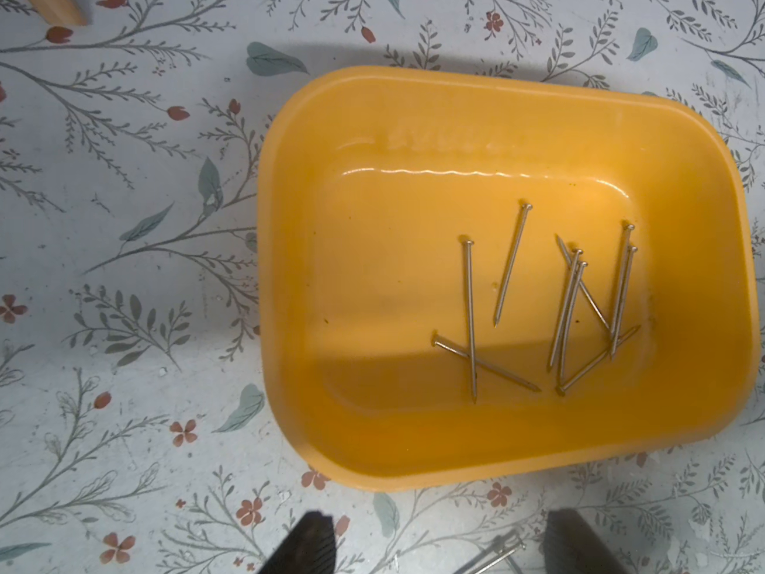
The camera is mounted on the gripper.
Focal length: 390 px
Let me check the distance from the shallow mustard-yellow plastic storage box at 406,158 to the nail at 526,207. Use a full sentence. The 3D distance between the shallow mustard-yellow plastic storage box at 406,158 and the nail at 526,207 comes to 7.9 cm.
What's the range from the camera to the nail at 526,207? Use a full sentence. The camera is separated from the nail at 526,207 by 24.5 cm.
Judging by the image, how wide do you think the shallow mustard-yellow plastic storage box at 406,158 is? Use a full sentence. Edge to edge, the shallow mustard-yellow plastic storage box at 406,158 spans 16.2 cm.
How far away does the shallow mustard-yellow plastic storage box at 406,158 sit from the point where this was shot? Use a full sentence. In camera coordinates, the shallow mustard-yellow plastic storage box at 406,158 has a depth of 22.5 cm.
